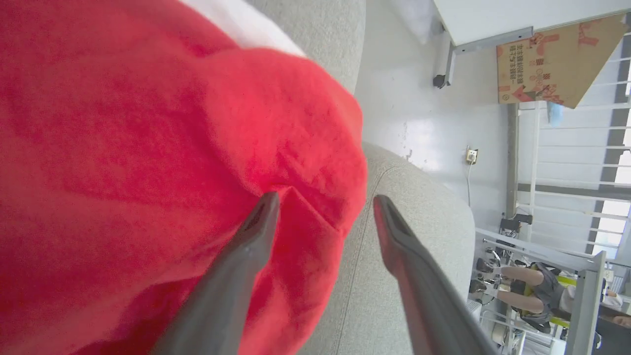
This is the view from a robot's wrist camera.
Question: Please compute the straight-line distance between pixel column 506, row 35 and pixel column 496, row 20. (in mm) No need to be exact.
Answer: 106 mm

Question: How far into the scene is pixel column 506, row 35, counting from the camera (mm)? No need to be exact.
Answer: 1001 mm

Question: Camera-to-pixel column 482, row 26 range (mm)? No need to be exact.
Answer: 987 mm

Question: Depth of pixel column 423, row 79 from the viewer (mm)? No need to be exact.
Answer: 1054 mm

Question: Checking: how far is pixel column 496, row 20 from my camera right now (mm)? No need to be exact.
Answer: 945 mm

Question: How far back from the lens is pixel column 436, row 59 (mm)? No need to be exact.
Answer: 1150 mm

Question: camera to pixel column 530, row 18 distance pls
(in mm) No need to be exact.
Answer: 897 mm

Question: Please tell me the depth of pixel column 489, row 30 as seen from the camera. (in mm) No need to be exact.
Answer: 996 mm

